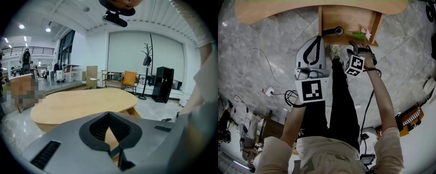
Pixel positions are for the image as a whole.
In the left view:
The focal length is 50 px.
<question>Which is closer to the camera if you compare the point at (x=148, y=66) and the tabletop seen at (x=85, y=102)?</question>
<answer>The tabletop seen at (x=85, y=102).</answer>
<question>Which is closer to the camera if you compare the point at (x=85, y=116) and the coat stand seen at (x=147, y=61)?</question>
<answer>The point at (x=85, y=116).</answer>
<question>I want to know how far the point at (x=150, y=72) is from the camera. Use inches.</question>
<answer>62.0 inches.</answer>
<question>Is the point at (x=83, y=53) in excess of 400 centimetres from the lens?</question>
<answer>No.</answer>
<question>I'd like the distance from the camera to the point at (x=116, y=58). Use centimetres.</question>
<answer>190.3 centimetres.</answer>
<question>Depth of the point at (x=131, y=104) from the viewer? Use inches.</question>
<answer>15.2 inches.</answer>
